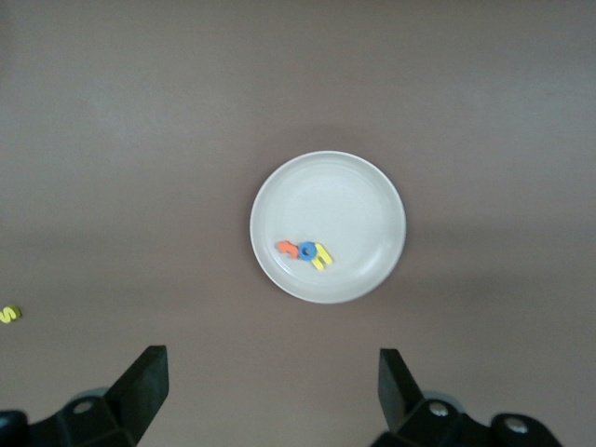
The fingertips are 12.8 in off the table.
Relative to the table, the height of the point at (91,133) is 0.0 in.
